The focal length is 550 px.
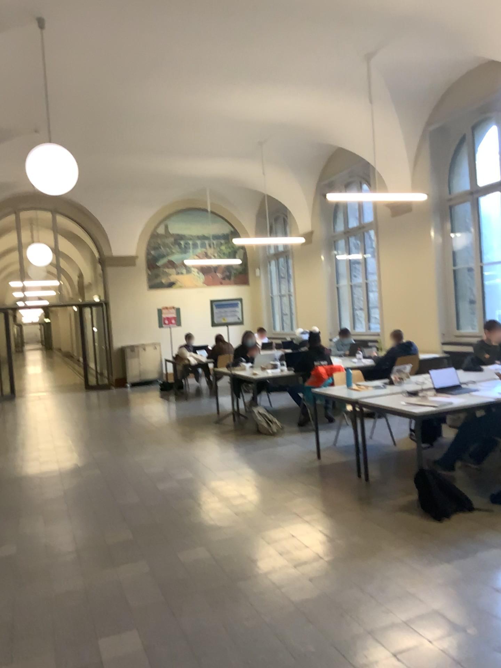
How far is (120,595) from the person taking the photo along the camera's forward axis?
3.11 metres

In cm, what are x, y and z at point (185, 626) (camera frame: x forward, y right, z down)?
(276, -32, 150)

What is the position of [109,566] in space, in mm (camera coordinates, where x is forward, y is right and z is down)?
(3479, -880, 1508)

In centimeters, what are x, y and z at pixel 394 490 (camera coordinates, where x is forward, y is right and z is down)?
(447, 117, 132)

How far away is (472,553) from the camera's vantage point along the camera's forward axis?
331 cm

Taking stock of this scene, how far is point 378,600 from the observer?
2.88 m

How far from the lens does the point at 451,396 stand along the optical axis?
14.8ft

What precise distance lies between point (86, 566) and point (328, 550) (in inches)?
60.5

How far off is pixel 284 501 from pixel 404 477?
1143 millimetres

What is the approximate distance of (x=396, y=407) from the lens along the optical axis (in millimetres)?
4406

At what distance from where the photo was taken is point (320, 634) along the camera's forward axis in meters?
2.62

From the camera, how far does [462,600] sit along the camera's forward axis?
2.81 meters

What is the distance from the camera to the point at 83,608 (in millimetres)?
3000

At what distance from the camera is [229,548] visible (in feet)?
11.8
